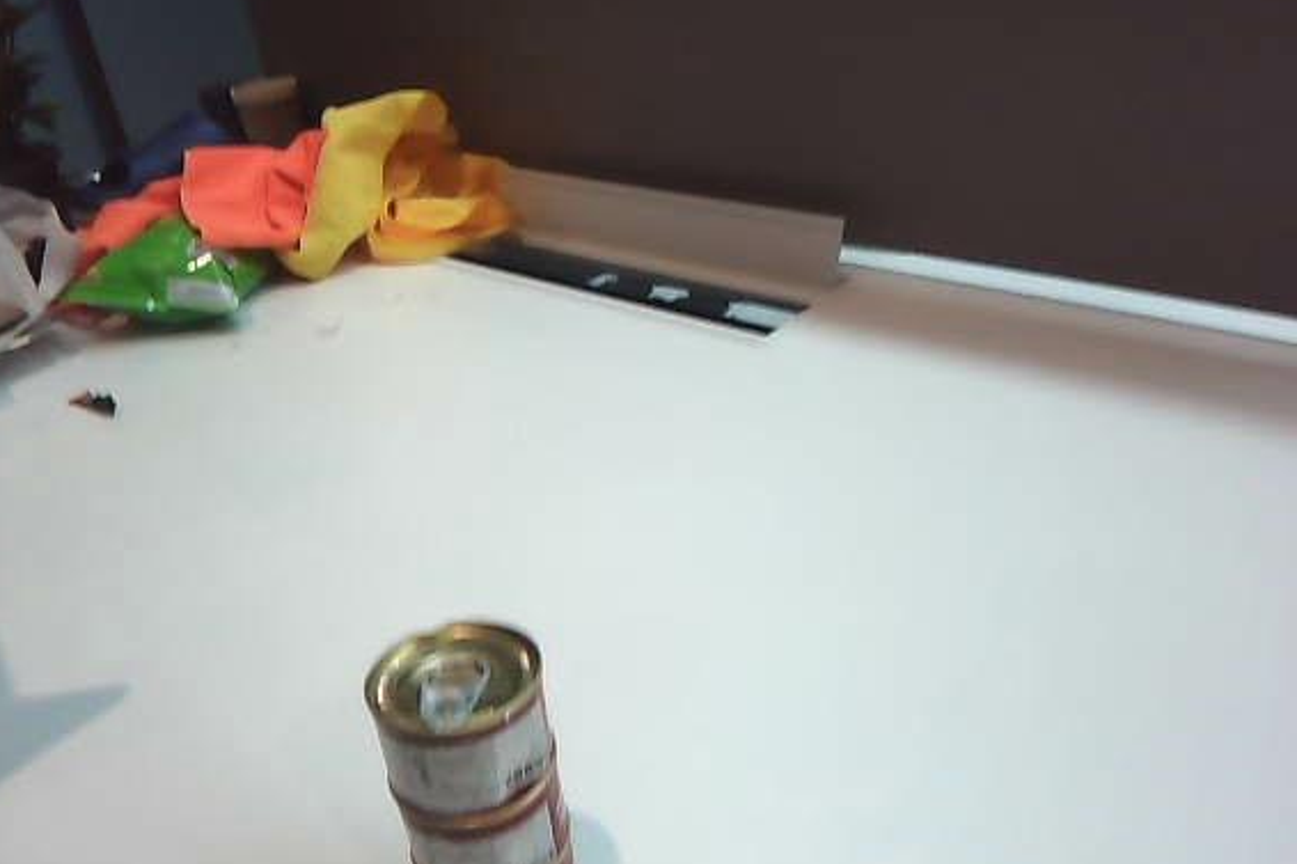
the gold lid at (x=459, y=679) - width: 5 cm
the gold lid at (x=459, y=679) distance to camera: 32 cm
